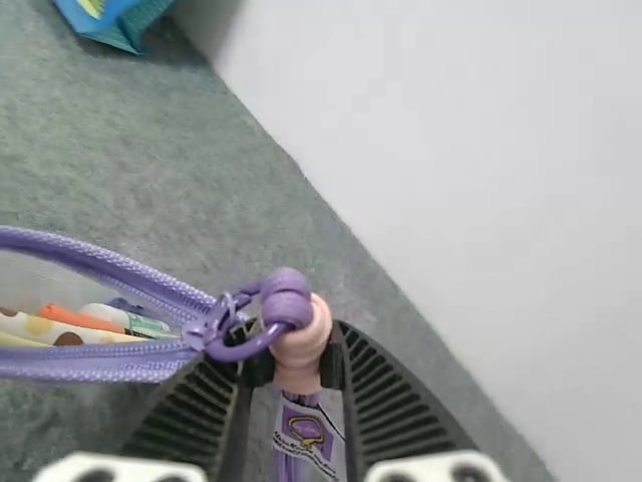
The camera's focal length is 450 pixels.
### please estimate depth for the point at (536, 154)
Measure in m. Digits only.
0.412

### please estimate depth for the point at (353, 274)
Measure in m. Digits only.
0.490

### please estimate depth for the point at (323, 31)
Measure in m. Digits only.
0.498

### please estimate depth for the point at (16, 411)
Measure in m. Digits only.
0.261

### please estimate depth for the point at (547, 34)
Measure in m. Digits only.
0.382

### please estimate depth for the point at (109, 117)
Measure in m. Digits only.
0.441

